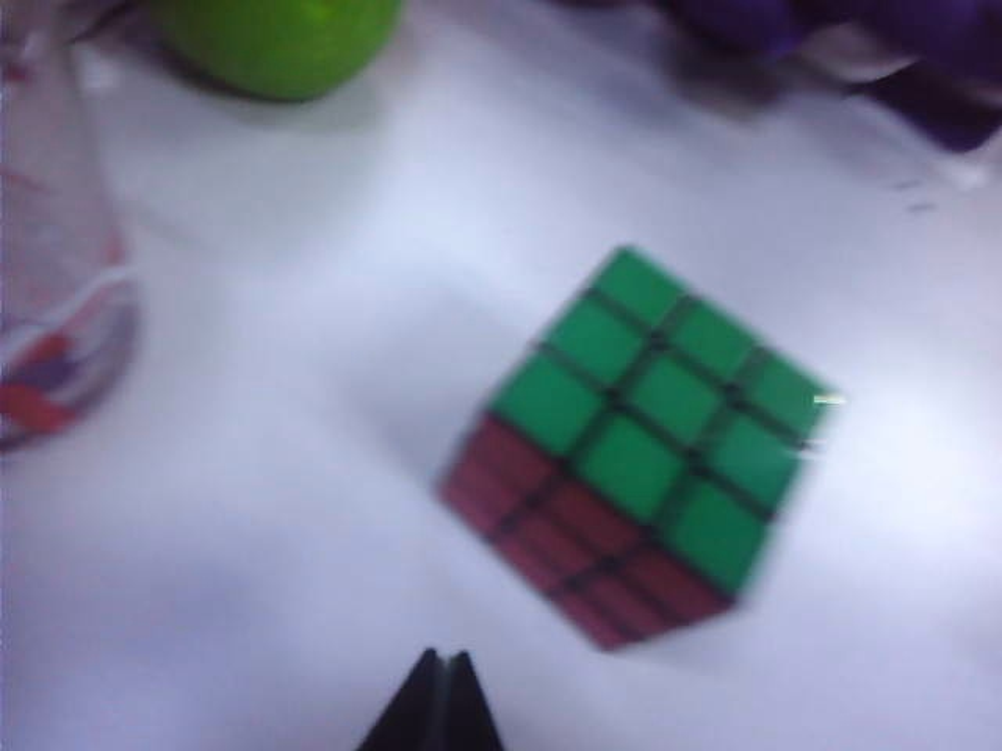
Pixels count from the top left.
required jaw opening for the cube located at (623, 470) (centimeters):
6
